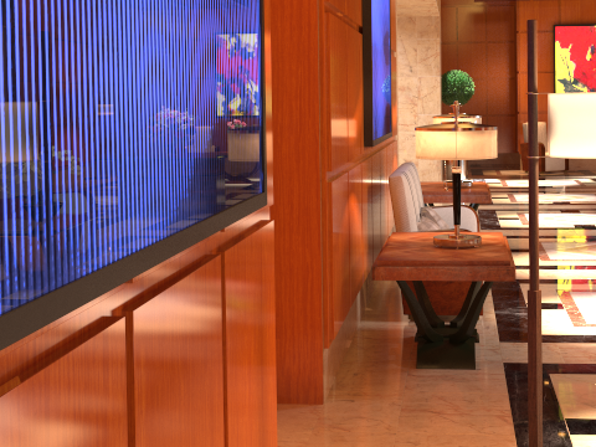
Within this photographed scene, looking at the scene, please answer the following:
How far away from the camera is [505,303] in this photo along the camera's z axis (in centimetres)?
768

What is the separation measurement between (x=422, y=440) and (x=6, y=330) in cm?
352

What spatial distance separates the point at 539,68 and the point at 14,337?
826 inches

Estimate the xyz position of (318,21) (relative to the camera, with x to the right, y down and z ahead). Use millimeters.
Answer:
(96, -942, 5081)

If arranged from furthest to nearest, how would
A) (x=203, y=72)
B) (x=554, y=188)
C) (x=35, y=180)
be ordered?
(x=554, y=188)
(x=203, y=72)
(x=35, y=180)

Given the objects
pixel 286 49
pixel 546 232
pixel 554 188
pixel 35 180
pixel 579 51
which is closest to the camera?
pixel 35 180

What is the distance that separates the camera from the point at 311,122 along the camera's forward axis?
5.11m

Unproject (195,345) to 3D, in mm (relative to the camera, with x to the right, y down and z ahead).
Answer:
(-232, 276, 2536)

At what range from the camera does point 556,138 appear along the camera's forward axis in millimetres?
3267

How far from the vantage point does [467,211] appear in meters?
8.64

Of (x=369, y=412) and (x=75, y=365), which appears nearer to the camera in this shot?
(x=75, y=365)

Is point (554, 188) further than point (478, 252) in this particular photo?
Yes

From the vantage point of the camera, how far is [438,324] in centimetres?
643

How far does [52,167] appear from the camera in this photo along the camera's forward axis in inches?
59.1

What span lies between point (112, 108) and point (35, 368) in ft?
1.38

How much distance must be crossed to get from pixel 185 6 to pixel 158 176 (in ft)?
1.32

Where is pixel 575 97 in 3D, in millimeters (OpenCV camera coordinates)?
(815, -370, 3195)

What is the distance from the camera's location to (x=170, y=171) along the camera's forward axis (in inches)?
83.0

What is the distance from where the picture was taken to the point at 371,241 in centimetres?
752

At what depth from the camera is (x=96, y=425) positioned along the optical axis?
186cm

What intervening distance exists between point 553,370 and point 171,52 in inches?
163

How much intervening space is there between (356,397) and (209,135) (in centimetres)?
313
